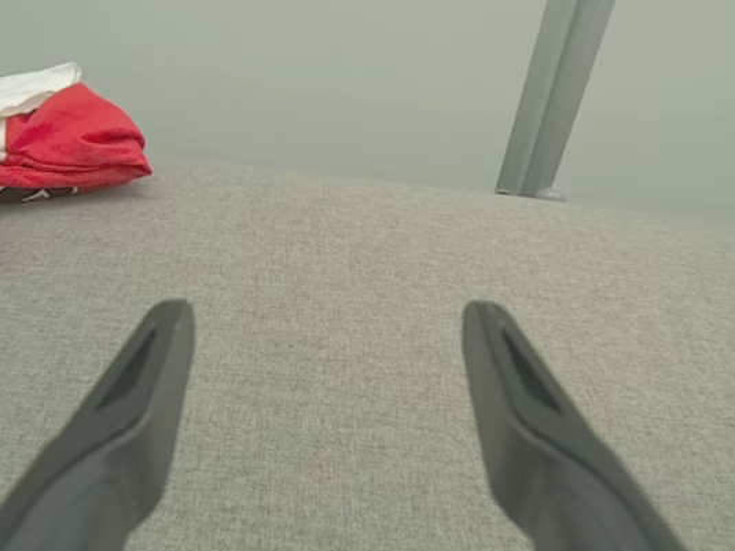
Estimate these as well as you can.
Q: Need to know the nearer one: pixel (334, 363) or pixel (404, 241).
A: Pixel (334, 363).
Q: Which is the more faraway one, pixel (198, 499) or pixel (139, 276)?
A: Pixel (139, 276).
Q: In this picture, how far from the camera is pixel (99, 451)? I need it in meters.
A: 0.078 metres.
